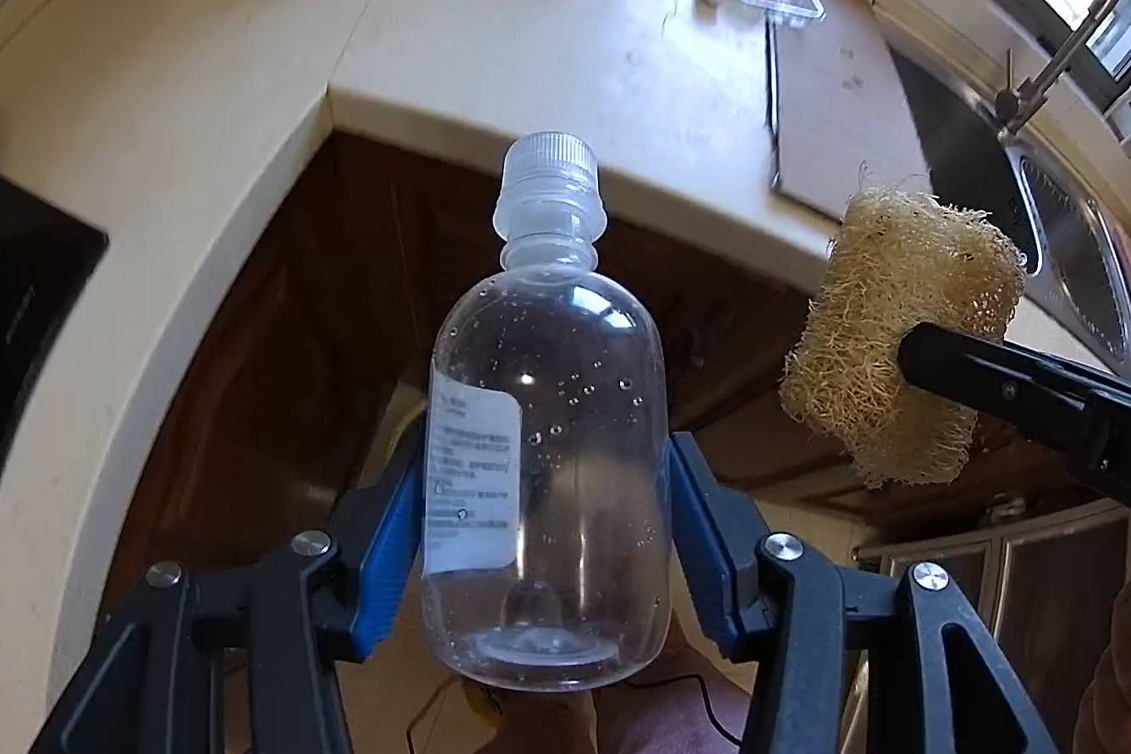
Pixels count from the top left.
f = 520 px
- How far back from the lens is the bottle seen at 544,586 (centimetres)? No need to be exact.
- Depth: 9 centimetres.
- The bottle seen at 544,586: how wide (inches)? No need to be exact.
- Best guess: 2 inches.
